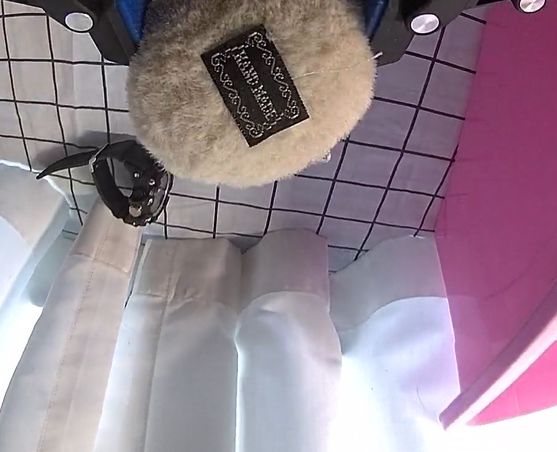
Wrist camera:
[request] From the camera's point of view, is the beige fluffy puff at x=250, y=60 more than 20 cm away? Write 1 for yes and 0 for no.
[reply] 0
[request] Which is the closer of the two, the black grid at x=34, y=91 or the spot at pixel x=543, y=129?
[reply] spot at pixel x=543, y=129
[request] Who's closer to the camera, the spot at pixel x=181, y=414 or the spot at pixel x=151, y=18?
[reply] spot at pixel x=151, y=18
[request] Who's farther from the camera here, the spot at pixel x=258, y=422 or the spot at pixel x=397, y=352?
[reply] spot at pixel x=397, y=352
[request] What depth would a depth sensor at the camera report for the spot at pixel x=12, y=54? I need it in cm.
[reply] 22.8
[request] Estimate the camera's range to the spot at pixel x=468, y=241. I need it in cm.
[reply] 25.4
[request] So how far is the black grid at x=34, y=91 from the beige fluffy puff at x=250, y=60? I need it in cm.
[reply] 27.2
